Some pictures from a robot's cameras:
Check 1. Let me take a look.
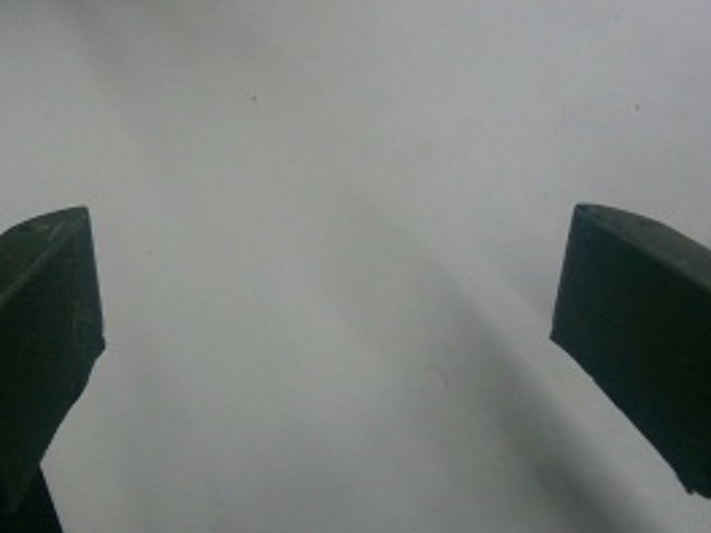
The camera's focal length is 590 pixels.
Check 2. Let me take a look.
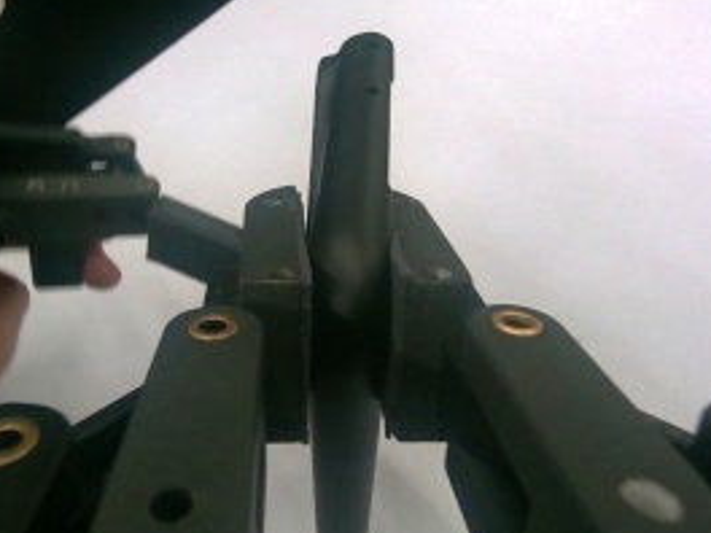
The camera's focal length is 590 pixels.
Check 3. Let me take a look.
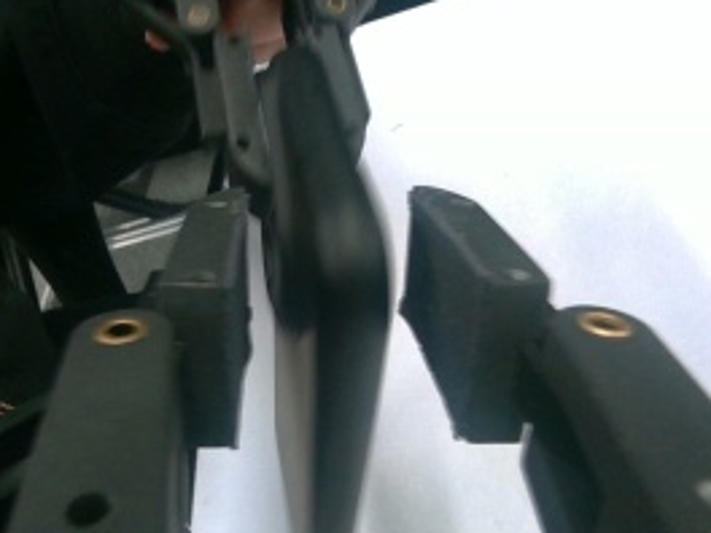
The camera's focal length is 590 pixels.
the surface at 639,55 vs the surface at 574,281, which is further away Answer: The surface at 639,55
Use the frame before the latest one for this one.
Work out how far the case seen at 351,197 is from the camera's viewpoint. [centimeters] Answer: 9.4 cm
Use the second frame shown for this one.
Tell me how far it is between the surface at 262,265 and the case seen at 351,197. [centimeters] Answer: 2.0 cm
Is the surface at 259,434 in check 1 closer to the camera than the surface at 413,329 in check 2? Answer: No
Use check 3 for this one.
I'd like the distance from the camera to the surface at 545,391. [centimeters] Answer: 7.7 cm
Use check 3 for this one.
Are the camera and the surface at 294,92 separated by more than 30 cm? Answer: No
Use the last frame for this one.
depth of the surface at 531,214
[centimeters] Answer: 32.7 cm
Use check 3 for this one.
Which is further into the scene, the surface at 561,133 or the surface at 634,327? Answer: The surface at 561,133
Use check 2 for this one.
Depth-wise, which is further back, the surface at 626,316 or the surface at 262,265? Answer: The surface at 626,316
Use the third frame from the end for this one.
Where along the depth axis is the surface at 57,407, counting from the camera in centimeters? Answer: 8.1 cm
